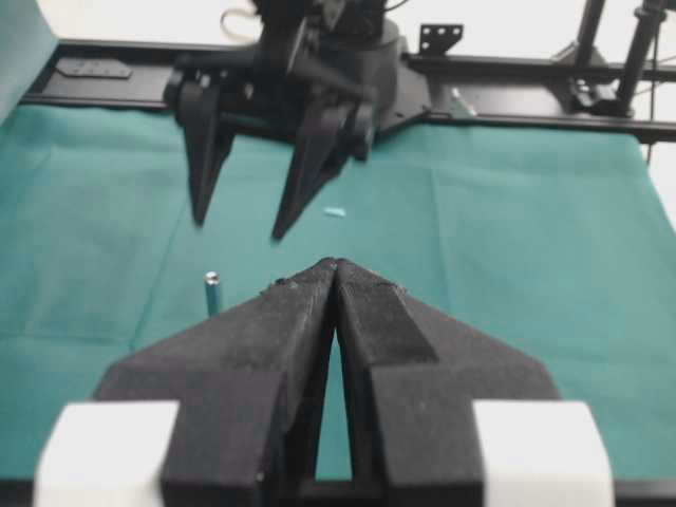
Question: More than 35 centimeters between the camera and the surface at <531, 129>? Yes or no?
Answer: Yes

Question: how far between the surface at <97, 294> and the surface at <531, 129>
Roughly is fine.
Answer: 50 centimeters

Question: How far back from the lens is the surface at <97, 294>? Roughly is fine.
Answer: 51 centimeters

